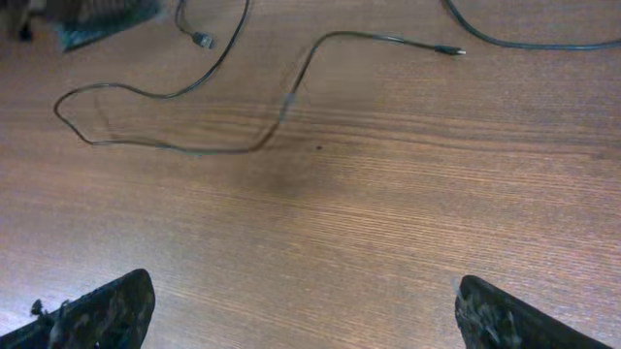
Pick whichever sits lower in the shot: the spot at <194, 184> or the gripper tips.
The gripper tips
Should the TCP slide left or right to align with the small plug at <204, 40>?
Left
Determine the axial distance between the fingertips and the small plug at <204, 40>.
36.1 cm
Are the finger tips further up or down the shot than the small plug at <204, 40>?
Down
